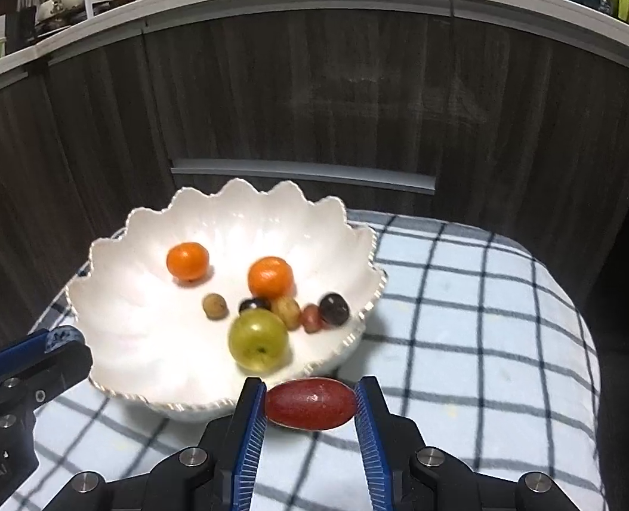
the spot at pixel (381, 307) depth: 34.5 centimetres
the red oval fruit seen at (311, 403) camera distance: 10.4 centimetres
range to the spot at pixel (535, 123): 53.1 centimetres
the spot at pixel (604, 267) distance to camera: 59.1 centimetres
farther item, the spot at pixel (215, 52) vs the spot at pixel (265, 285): the spot at pixel (215, 52)
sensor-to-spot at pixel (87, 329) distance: 26.7 centimetres
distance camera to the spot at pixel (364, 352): 30.5 centimetres
